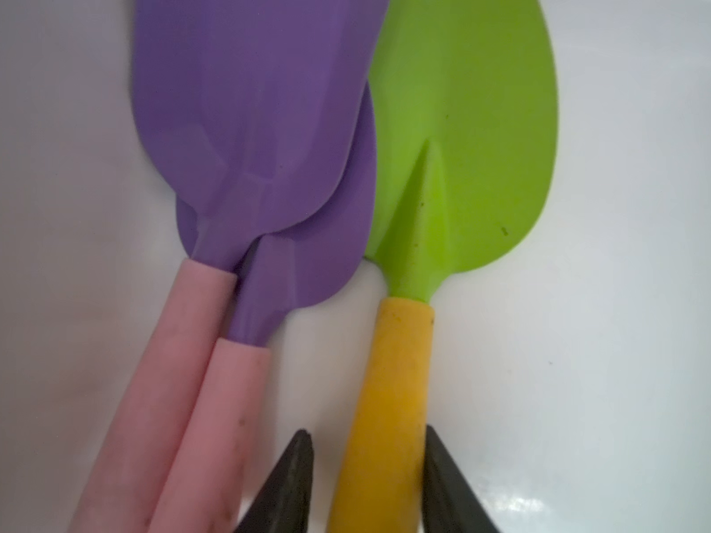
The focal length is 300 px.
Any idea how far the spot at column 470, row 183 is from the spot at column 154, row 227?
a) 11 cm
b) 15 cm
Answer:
a
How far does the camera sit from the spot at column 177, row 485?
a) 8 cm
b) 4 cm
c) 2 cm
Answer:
a
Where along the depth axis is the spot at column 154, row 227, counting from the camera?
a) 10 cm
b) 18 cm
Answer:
a
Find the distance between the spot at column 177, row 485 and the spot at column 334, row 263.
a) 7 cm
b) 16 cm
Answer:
a
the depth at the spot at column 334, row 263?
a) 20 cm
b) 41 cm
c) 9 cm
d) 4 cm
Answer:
c
